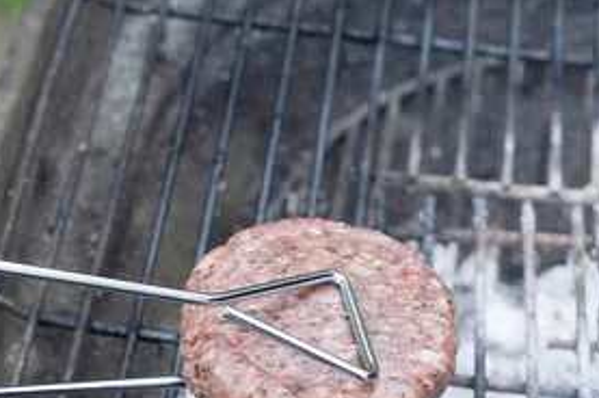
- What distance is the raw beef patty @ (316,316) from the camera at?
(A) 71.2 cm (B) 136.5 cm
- A
